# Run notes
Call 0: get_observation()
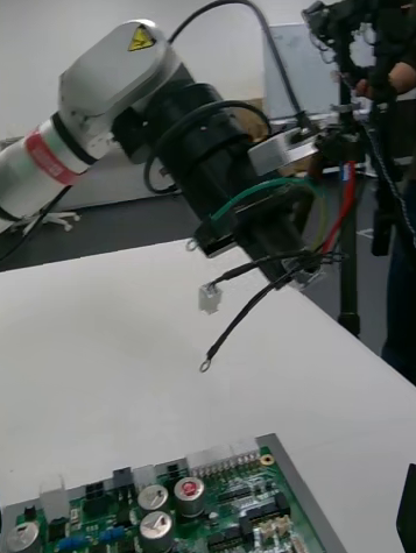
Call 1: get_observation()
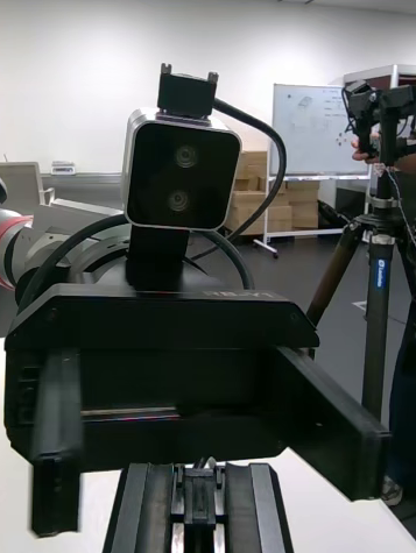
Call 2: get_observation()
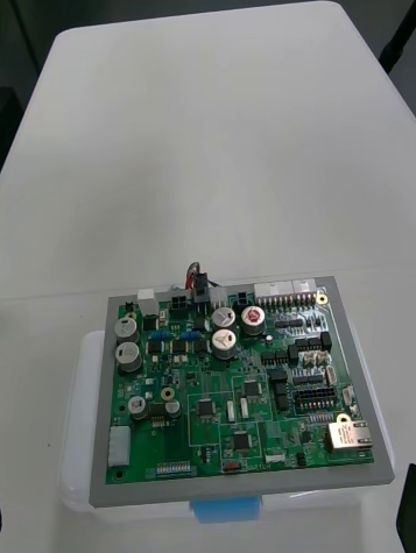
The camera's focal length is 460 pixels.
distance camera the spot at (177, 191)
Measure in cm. Approximately 69.3 cm
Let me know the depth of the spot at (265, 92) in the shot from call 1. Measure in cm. Approximately 530.5 cm
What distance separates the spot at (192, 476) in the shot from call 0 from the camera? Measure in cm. Approximately 30.0 cm
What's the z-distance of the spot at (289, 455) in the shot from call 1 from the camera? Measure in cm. Approximately 69.8 cm
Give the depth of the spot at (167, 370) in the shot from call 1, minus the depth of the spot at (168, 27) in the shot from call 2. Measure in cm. -92.9 cm
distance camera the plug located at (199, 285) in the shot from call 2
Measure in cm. Approximately 36.9 cm
